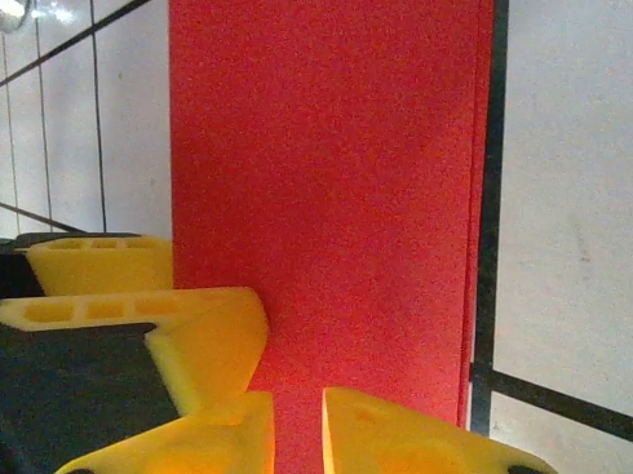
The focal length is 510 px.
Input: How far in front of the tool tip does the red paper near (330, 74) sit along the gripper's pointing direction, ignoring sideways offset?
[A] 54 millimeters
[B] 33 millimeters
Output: [A] 54 millimeters
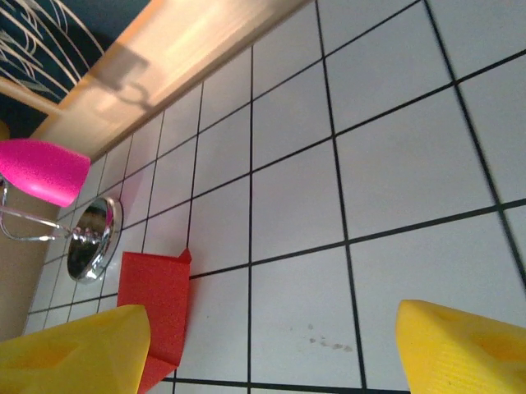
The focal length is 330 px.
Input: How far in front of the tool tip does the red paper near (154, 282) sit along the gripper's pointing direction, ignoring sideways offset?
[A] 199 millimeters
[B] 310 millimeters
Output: [A] 199 millimeters
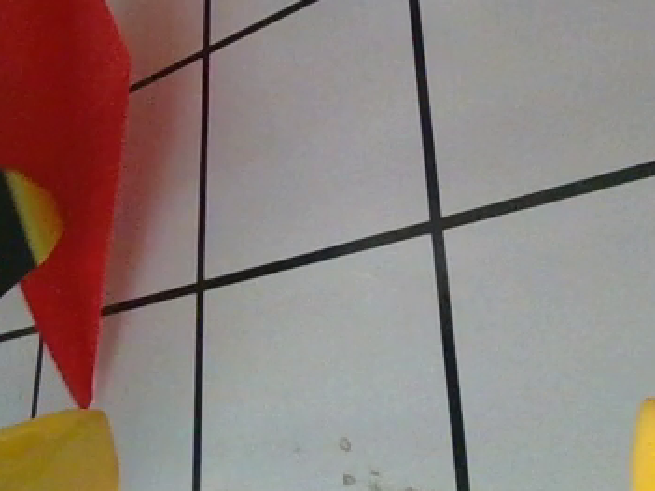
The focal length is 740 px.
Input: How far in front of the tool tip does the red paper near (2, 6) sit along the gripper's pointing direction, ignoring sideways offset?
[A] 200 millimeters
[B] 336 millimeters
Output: [A] 200 millimeters
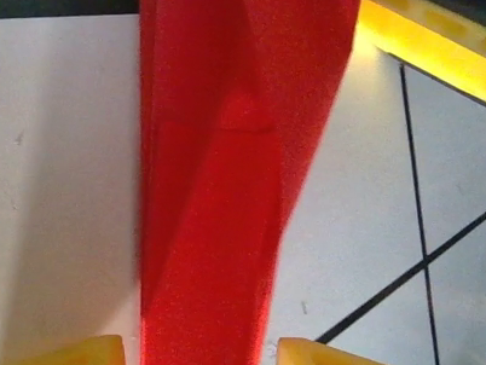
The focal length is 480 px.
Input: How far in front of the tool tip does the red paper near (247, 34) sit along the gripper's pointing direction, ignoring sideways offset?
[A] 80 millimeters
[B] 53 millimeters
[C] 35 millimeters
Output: [C] 35 millimeters
